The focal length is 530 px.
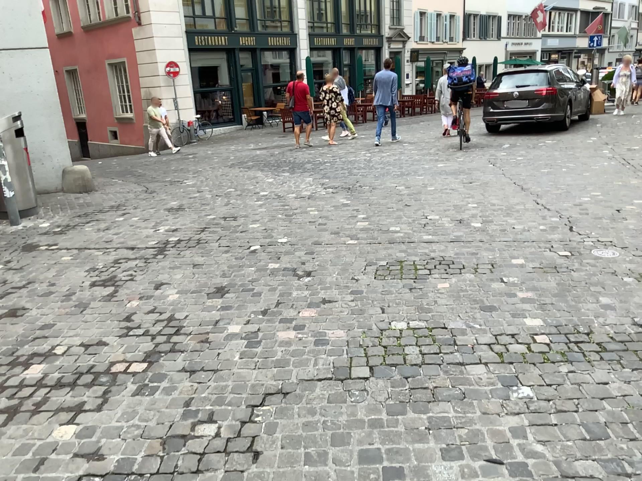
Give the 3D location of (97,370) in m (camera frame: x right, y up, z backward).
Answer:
(-1.19, -0.71, -2.90)

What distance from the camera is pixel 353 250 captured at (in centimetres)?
450

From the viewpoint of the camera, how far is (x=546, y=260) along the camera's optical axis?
3.98 meters

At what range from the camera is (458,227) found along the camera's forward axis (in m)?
4.94

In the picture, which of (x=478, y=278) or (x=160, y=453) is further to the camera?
(x=478, y=278)

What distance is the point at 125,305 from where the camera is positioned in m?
3.73

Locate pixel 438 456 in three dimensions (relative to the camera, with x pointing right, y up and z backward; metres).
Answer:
(0.48, -0.83, -2.06)

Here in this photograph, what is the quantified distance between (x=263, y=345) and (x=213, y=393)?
1.60ft

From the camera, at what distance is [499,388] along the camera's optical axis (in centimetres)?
246

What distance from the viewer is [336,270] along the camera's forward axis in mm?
4082

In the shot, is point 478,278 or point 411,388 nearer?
point 411,388

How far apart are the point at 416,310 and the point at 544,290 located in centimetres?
87

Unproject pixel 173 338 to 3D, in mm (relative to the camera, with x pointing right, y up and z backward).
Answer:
(-858, -587, -3207)

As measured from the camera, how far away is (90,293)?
13.1 feet

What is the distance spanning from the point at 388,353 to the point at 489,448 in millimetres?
843

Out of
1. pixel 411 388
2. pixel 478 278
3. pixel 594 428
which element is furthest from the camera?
pixel 478 278

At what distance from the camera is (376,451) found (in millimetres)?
2119

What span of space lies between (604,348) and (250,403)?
70.8 inches

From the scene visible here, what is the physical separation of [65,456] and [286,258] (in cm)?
245

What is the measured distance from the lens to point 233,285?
155 inches

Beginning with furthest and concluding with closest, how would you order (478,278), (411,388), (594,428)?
(478,278) > (411,388) > (594,428)

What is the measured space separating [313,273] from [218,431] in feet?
6.16
